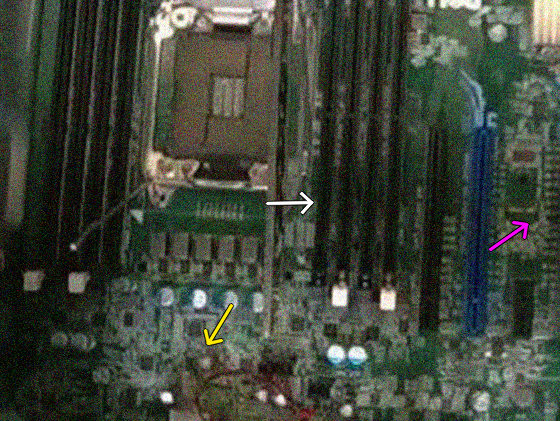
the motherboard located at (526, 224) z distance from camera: 34.6 centimeters.
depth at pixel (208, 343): 36.1 centimeters.
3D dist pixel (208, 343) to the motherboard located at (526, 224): 15.2 centimeters.
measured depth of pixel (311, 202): 35.9 centimeters.
